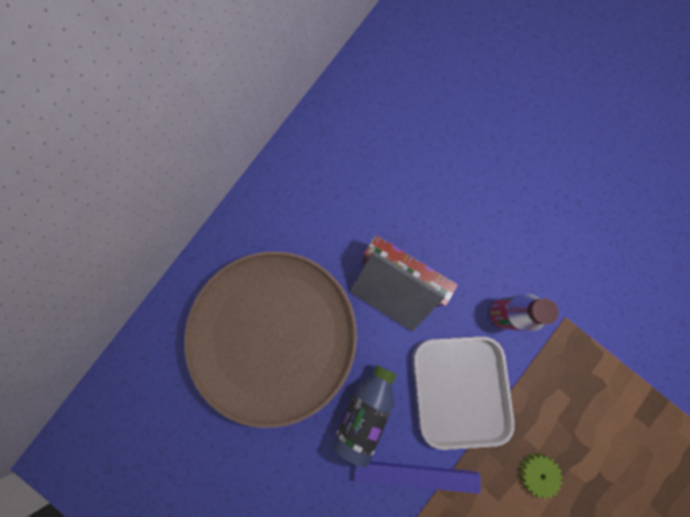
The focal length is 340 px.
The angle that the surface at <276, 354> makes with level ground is 0°.
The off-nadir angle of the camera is 11°.
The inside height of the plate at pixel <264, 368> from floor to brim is 2.4 centimetres.
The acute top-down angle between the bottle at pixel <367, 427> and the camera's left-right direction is 65°.
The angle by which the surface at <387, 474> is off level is 0°.
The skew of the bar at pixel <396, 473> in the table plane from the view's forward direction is 86°.
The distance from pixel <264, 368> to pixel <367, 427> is 16.2 centimetres.
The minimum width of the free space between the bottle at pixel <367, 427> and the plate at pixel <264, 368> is 1.8 centimetres.
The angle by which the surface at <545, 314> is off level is 1°.
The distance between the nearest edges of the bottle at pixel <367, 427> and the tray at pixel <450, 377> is 2.7 centimetres.
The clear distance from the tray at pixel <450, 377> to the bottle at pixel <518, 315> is 2.0 centimetres.
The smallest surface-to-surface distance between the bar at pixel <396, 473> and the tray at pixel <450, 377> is 2.9 centimetres.
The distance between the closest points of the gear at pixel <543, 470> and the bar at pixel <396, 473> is 5.5 centimetres.
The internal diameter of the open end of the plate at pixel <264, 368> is 22.7 centimetres.
